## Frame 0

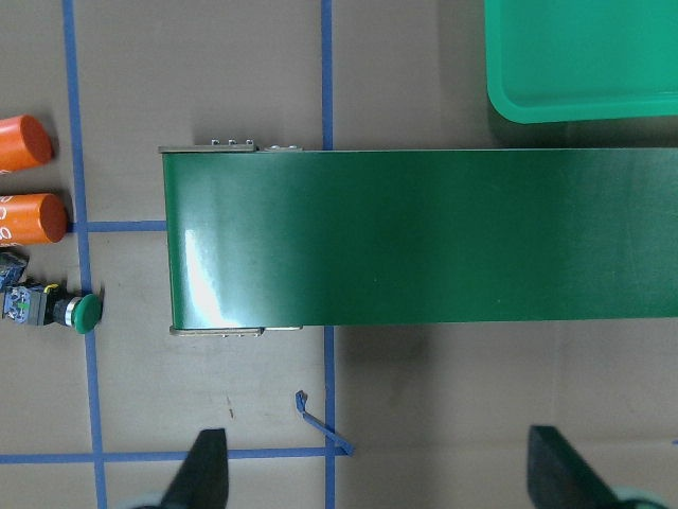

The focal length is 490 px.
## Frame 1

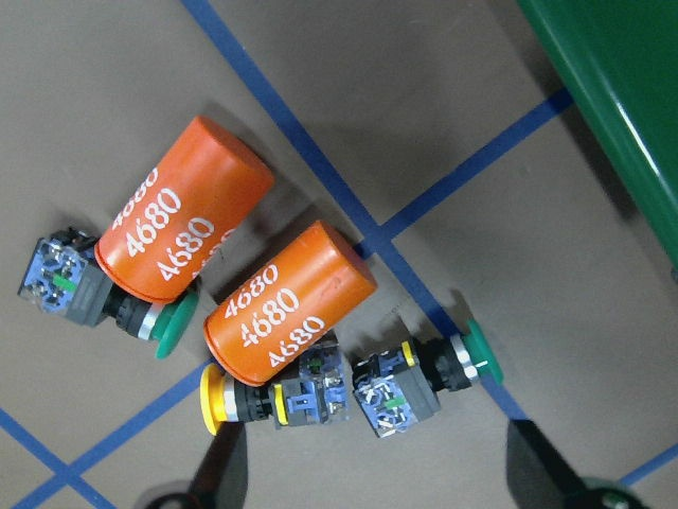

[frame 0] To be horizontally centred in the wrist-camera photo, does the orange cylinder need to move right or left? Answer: right
